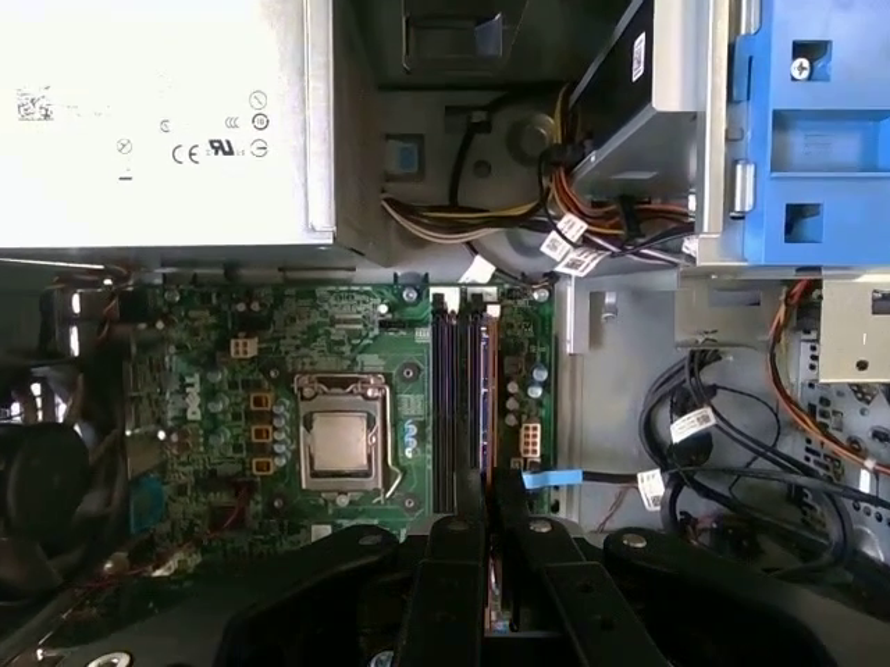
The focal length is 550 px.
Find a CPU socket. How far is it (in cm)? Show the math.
Pixel: (344, 406)
Edges: (342, 374), (342, 491)
Span in the image = 491 − 374 = 117 px
True span ≈ 6.6 cm
Depth = focal length × true span / span in the image = 550 × 6.6 / 117 = 31.0 cm
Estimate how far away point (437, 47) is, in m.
0.160
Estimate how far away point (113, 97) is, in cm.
15.7
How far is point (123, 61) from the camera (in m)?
0.156
